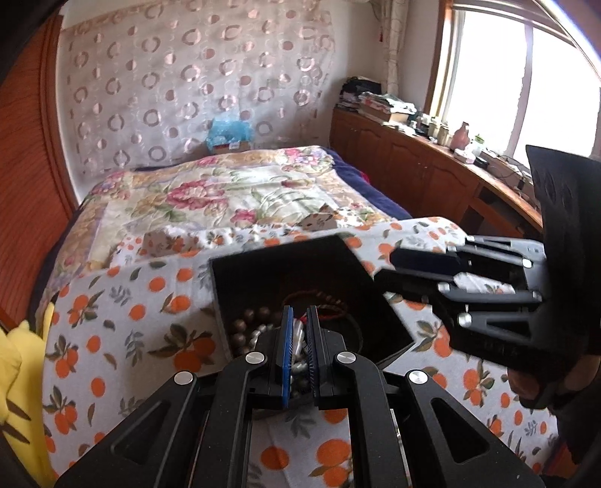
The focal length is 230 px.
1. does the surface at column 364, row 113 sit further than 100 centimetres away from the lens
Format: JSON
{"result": true}
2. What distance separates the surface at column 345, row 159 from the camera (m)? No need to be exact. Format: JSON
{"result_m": 1.94}
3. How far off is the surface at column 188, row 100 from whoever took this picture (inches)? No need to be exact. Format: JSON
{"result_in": 52}
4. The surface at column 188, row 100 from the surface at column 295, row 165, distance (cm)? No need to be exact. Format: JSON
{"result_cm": 111}
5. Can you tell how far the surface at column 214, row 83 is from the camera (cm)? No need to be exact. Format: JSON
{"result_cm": 133}
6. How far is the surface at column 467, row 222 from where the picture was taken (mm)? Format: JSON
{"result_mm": 1129}
